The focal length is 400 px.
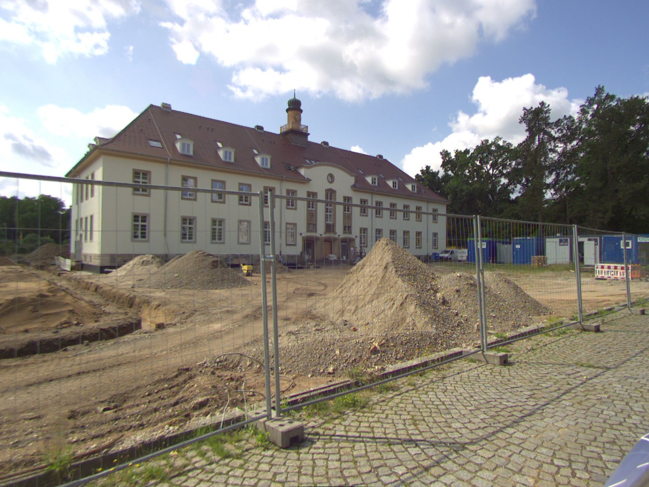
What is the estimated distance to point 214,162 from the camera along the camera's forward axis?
40024mm

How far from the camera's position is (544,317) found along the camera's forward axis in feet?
36.3

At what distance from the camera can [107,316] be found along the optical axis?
12.2 meters

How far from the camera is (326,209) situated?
49.2m

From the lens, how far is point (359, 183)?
176 ft

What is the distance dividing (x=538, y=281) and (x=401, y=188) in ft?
111

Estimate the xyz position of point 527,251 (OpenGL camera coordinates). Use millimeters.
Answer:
(20893, -774, -41078)

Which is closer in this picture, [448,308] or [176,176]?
[448,308]

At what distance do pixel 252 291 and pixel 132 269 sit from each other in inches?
458

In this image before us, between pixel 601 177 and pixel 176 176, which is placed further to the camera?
pixel 601 177

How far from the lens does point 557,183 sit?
63.5 m

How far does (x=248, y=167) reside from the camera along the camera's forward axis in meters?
42.7

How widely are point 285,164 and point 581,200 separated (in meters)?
40.5

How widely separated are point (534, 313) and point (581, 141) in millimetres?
64739

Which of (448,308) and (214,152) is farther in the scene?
(214,152)

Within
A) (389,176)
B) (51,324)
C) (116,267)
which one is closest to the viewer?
(51,324)

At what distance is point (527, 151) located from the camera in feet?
206

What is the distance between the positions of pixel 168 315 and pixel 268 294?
5.32m

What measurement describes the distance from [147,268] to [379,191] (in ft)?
114

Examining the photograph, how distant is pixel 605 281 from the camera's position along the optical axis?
26096 mm

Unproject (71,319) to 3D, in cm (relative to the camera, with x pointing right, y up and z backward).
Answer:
(-656, -191, -1058)

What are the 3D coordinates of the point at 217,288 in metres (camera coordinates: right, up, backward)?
(-5.52, -2.21, -20.83)

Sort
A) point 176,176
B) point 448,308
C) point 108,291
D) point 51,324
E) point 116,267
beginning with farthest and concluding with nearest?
1. point 176,176
2. point 116,267
3. point 108,291
4. point 51,324
5. point 448,308
